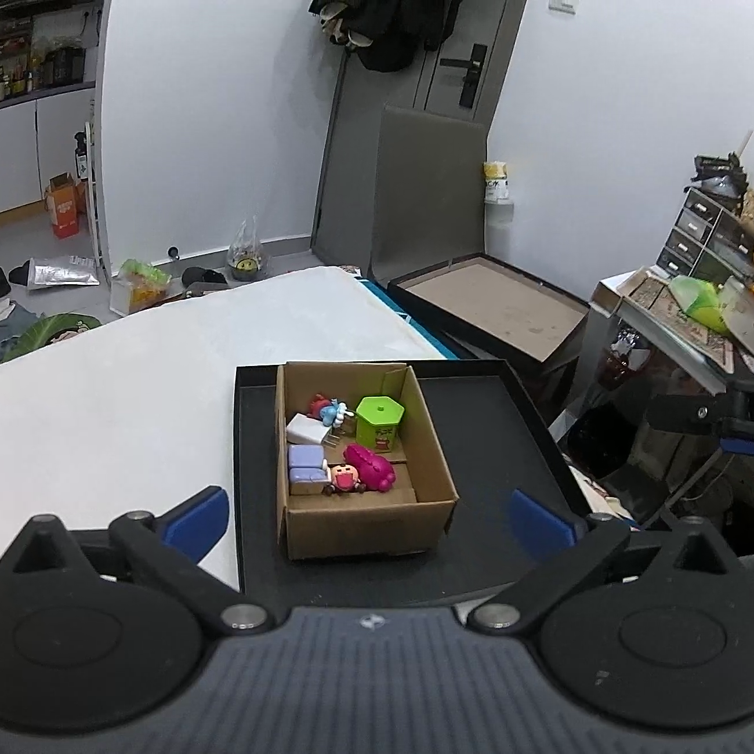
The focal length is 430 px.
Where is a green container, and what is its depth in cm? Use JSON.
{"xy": [380, 427], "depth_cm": 48.6}
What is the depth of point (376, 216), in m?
0.90
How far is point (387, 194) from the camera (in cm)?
88.8
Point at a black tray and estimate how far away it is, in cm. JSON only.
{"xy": [480, 406], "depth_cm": 62.3}
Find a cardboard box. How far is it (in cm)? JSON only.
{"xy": [364, 459], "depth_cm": 46.7}
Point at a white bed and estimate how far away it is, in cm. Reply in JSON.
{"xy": [144, 377], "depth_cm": 55.2}
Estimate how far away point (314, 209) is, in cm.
178.4
